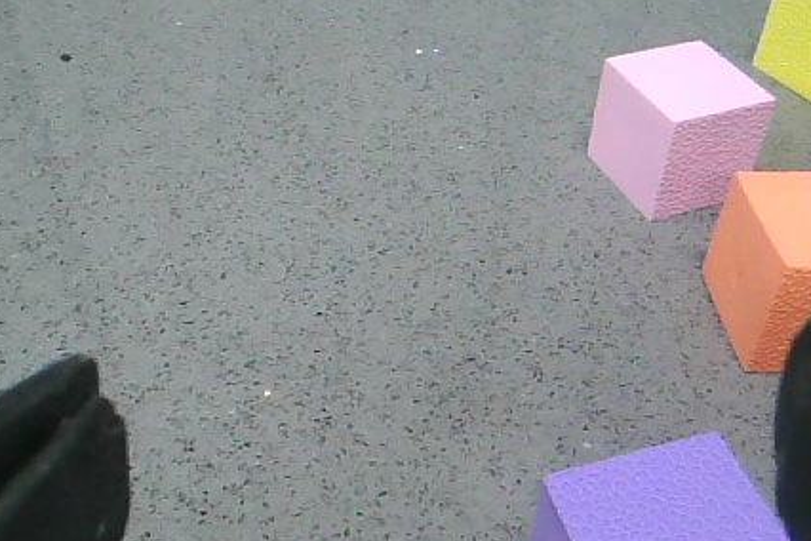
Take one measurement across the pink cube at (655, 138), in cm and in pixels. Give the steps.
Actual span ~ 8.2 cm
Edge pixels: (615, 182), (729, 61)
Span in pixels = sqrt((729 - 615)**2 + (182 - 61)**2) = 166 px
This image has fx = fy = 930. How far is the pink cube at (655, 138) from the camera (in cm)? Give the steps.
Distance from the camera = focal length * actual span / span in pixels = 930 * 8.2 / 166 = 45.9 cm
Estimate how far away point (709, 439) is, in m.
0.29
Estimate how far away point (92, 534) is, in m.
0.09
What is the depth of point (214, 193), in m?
0.45
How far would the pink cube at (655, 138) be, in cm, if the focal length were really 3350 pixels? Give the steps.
Distance from the camera = focal length * actual span / span in pixels = 3350 * 8.2 / 166 = 165.5 cm
